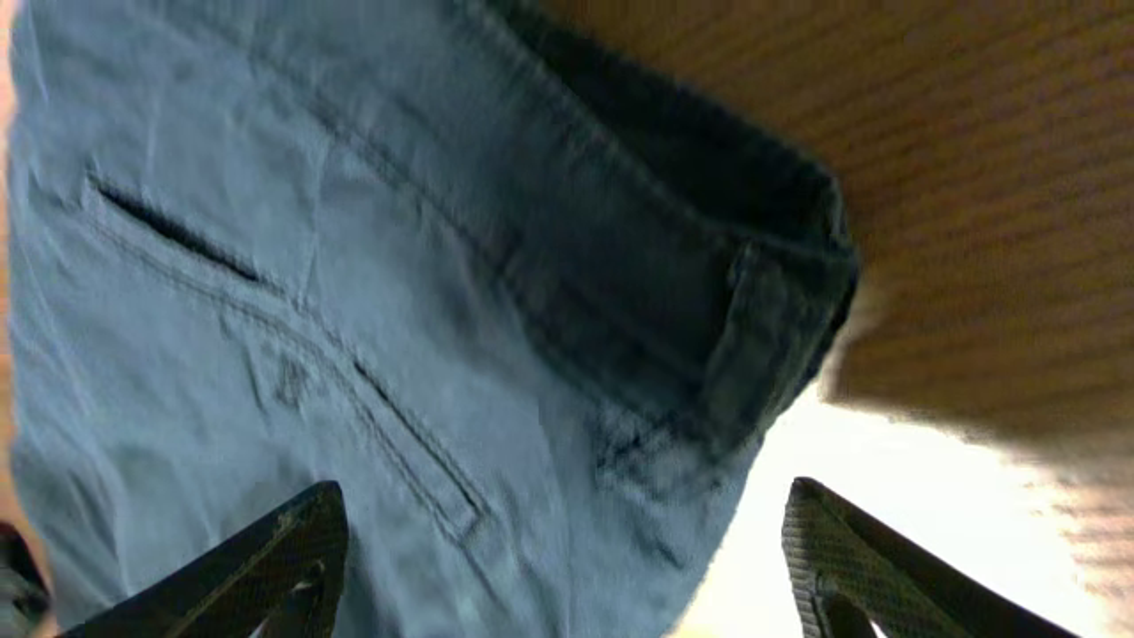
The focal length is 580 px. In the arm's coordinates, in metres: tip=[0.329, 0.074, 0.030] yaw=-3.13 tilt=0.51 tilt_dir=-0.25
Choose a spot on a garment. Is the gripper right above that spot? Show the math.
Garment: at (427, 268)
Going straight down, the gripper lands at: (652, 421)
Gap right in the image ≈ -0.039 m
Gap up in the image ≈ 0.036 m
Image right, in the arm's axes = (cos(yaw), sin(yaw)) = (cos(-3.13), sin(-3.13)) = (-1.000, -0.012)
Image up, in the arm's axes = (-sin(yaw), cos(yaw)) = (0.012, -1.000)
Move = gap right × image right + gap up × image up = -0.039 × (-1.000, -0.012) + 0.036 × (0.012, -1.000) = (0.039, -0.036) m
New position = tip + move = (0.329, 0.074) + (0.039, -0.036) = (0.368, 0.038) m
Length of the move = √(0.039² + (-0.036)²) = 0.053 m
Lined up (within 0.02 m)? 0.053 ≥ 0.02, so no
